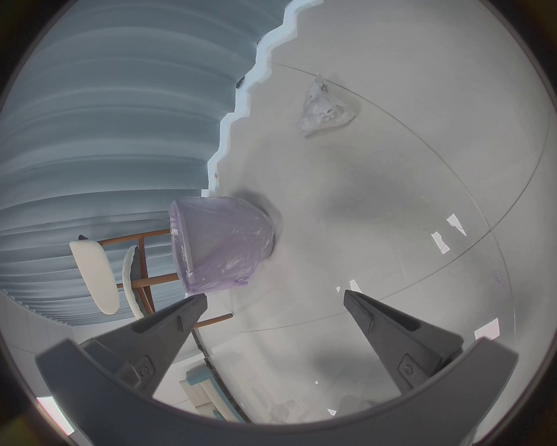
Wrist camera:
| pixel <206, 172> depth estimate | 69.6 centimeters |
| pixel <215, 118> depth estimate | 55.0 centimeters |
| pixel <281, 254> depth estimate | 39.5 centimeters |
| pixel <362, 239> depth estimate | 23.6 centimeters |
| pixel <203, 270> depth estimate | 26.1 centimeters |
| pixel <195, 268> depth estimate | 25.0 centimeters |
